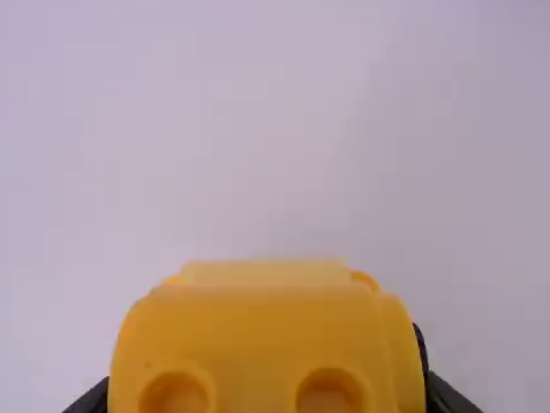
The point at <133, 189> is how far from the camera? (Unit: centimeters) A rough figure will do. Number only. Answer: 23
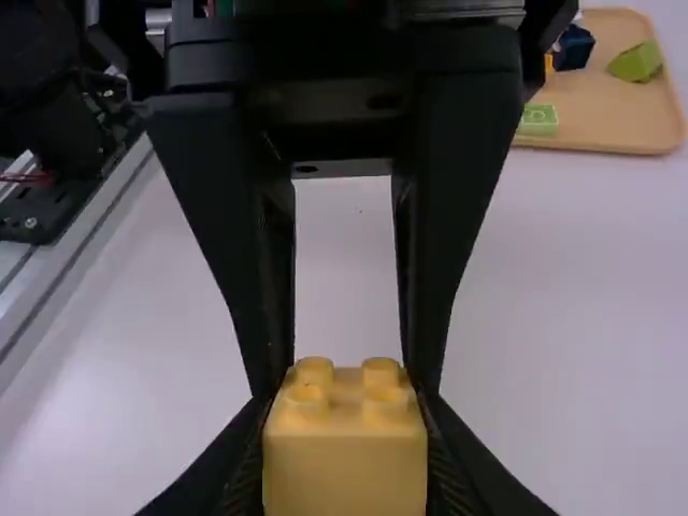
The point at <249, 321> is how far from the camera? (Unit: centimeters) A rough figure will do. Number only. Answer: 9
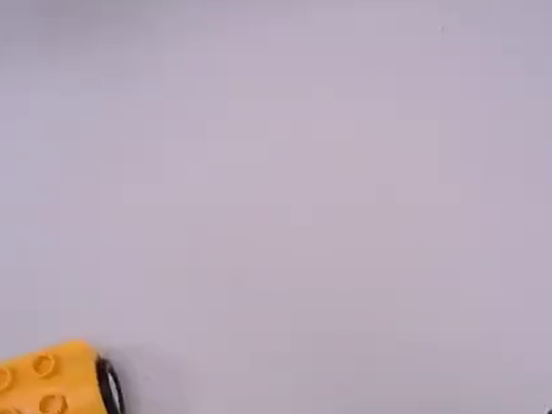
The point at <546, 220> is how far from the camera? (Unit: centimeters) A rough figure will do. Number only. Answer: 27
